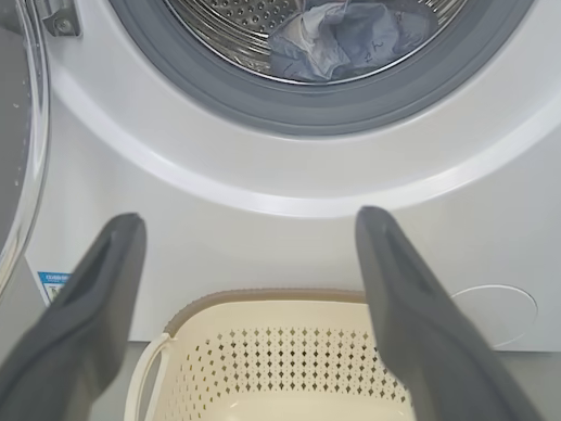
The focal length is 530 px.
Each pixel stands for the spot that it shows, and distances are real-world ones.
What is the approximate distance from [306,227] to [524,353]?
1.007ft

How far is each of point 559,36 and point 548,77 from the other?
1.27 inches

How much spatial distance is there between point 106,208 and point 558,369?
1.611 feet

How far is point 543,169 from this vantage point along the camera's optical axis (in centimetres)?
42.9

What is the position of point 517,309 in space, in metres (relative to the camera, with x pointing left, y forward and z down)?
(-0.231, 0.540, 0.096)

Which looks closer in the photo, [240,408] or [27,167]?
[27,167]

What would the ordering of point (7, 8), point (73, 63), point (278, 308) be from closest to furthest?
point (7, 8)
point (73, 63)
point (278, 308)

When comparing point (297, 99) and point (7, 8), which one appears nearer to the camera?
point (7, 8)

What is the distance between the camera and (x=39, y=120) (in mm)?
247

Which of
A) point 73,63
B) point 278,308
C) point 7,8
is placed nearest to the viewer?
point 7,8

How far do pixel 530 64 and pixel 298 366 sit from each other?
0.352m

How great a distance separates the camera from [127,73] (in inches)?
15.72

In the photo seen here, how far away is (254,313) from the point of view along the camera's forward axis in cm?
51.3

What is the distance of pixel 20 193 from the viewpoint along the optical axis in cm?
24.6

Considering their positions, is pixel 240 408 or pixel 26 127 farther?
pixel 240 408

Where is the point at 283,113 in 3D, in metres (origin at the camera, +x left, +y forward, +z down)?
(-0.003, 0.426, -0.078)

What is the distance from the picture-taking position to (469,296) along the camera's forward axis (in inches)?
20.73

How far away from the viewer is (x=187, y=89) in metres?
0.408

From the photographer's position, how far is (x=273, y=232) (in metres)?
0.482

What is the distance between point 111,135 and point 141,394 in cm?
20.1

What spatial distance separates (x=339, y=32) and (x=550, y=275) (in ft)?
0.976

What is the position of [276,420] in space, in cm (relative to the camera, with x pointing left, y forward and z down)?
(0.4, 55.7, 20.5)

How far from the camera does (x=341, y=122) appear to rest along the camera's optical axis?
16.85 inches
